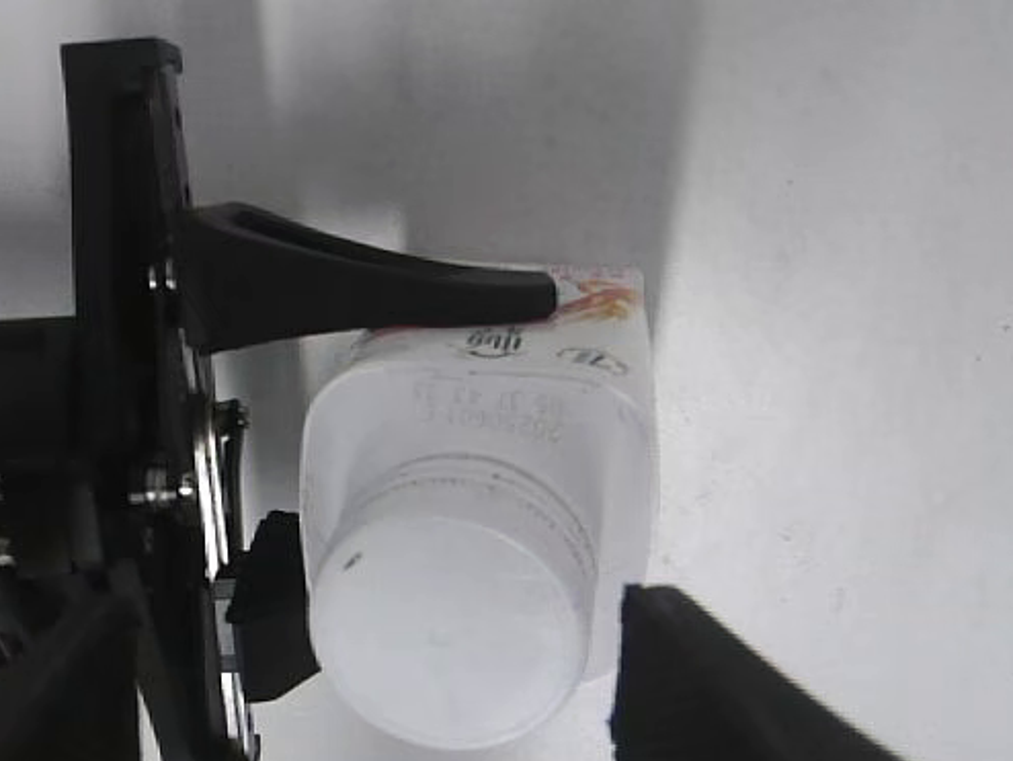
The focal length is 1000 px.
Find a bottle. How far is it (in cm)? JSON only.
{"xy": [476, 460], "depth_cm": 14.1}
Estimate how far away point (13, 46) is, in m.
0.246
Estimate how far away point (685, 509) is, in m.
0.249
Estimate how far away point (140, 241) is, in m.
0.188
